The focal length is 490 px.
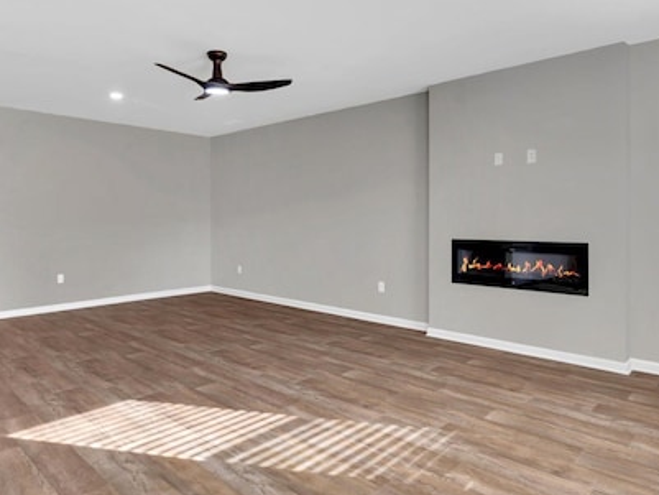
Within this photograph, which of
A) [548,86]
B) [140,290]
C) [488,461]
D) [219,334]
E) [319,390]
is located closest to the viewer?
[488,461]

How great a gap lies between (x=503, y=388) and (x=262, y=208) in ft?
15.0

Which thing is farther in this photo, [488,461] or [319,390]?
[319,390]

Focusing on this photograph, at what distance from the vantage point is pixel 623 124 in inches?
159

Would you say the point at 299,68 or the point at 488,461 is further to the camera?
the point at 299,68

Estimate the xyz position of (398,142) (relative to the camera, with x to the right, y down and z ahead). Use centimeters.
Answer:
(80, -124, 576)

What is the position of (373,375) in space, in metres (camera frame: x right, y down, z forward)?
(0.35, 1.02, 4.05)

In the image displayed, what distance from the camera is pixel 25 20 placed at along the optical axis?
3203mm

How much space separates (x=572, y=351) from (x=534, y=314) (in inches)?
16.1

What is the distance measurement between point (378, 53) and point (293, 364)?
2764mm

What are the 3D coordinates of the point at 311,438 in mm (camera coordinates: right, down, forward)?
(-112, 1091, 2914)

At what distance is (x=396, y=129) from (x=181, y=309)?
3.69 meters

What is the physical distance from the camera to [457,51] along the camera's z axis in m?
4.10

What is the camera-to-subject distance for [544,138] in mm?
4438

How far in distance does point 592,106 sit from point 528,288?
1661 mm

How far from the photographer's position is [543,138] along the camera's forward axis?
14.6 feet

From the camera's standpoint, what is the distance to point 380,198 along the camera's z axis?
5966 millimetres

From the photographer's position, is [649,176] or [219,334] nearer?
[649,176]

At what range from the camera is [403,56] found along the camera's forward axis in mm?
4213

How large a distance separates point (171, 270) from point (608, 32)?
21.1ft

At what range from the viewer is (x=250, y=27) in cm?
348

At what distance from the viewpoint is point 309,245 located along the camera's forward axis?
6739mm

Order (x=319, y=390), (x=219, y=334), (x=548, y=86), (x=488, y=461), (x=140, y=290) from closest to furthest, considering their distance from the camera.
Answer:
(x=488, y=461)
(x=319, y=390)
(x=548, y=86)
(x=219, y=334)
(x=140, y=290)
